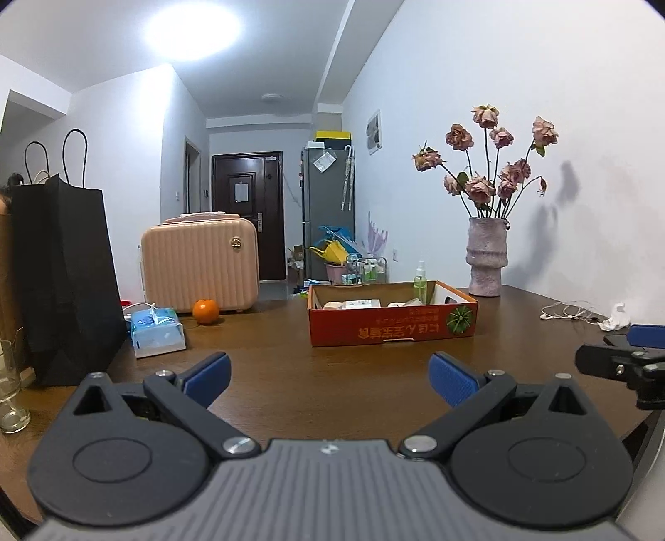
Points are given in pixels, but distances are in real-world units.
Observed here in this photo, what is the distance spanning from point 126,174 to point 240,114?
2.417m

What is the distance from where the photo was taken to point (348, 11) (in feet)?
5.746

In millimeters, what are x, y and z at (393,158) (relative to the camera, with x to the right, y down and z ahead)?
(461, -872, 2155)

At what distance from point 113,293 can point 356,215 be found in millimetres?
2974

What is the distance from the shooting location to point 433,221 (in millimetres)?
1661

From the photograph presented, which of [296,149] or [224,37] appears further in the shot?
[296,149]

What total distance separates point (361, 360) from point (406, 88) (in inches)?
76.94

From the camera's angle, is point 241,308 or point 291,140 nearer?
point 241,308

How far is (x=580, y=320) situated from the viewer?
0.591 m

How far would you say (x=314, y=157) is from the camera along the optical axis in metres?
3.248

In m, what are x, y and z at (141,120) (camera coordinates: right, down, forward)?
(-1.894, -1.557, 2.383)

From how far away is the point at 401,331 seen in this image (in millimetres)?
561

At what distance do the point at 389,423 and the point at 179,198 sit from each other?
11.787 feet

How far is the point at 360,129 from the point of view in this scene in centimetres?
295.8

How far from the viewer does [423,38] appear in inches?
55.23

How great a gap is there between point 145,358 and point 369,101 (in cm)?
285.0

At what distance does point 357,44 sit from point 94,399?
304.4 centimetres

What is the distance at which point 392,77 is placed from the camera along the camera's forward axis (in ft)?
6.433

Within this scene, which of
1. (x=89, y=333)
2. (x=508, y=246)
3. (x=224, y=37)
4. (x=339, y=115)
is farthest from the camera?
(x=339, y=115)

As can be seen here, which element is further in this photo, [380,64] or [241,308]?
[380,64]

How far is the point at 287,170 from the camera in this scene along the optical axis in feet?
15.965

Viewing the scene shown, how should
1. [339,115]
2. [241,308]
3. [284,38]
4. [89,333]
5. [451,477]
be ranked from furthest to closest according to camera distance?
[339,115] → [284,38] → [241,308] → [89,333] → [451,477]

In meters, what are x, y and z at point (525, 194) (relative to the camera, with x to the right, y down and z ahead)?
(0.680, -0.286, 0.907)
